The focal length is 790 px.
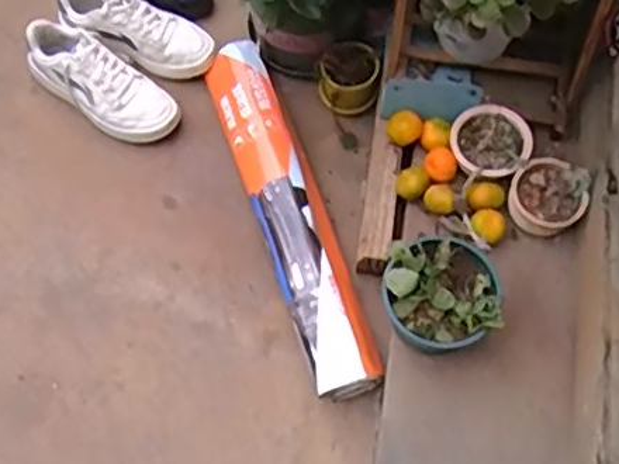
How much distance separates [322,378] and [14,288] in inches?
18.97

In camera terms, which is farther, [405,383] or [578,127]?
[578,127]

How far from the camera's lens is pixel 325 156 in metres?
1.272

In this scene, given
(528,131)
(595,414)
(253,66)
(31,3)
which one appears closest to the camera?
(595,414)

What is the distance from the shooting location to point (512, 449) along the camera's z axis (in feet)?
3.360

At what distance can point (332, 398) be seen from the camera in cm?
110.7

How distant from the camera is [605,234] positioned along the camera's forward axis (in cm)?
103.0

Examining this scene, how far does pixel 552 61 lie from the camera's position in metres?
1.224

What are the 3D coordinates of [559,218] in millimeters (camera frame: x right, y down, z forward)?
(341, -18, 1092)

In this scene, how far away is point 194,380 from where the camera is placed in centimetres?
112.4

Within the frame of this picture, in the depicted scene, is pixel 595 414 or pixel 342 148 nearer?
pixel 595 414

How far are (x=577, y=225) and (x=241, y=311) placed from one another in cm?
48.9

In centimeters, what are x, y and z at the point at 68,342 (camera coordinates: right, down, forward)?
(-35.2, 16.1, 115.4)

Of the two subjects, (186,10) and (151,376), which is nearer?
(151,376)

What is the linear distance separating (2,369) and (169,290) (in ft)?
0.864

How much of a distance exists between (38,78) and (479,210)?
28.47 inches

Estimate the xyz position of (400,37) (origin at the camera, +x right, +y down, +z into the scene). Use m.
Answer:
(0.133, -0.285, 1.167)

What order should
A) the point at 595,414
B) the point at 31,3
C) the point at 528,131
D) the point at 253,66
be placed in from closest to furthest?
the point at 595,414, the point at 528,131, the point at 253,66, the point at 31,3

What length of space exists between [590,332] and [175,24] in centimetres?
77.0

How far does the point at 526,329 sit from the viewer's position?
110.9cm

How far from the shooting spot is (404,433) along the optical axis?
103.8 cm

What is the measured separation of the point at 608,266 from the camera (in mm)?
1000

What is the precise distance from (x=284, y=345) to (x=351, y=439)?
162 mm
